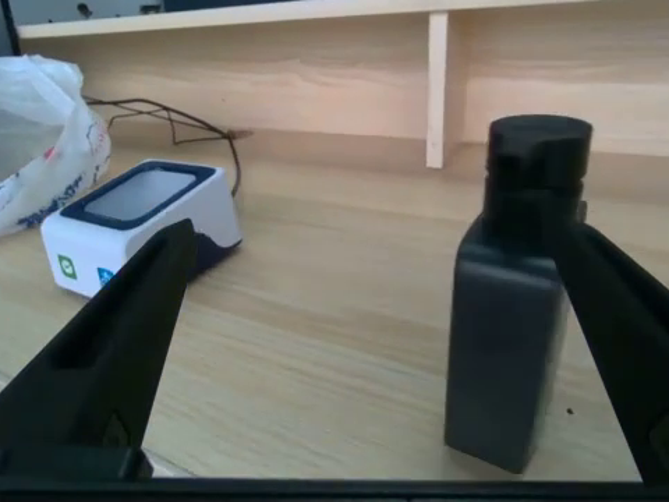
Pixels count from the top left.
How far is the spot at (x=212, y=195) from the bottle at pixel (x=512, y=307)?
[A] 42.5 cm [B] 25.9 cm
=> [B]
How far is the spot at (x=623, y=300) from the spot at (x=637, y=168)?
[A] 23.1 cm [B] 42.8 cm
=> [B]
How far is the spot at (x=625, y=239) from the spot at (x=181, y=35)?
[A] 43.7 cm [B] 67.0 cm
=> [B]
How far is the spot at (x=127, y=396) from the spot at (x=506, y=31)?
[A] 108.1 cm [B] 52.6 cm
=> [B]
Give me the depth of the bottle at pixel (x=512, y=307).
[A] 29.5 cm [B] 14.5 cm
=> [B]
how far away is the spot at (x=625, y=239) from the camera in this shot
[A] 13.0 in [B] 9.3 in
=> [A]
